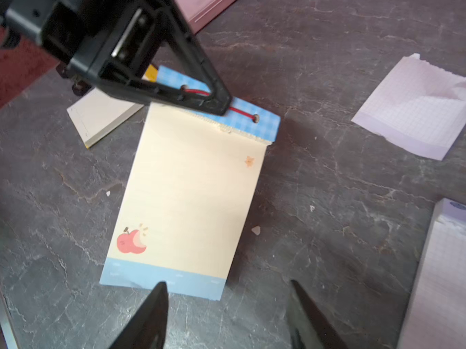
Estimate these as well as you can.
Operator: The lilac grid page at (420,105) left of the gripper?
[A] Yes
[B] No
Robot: B
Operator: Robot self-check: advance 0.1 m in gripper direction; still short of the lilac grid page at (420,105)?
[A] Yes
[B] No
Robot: A
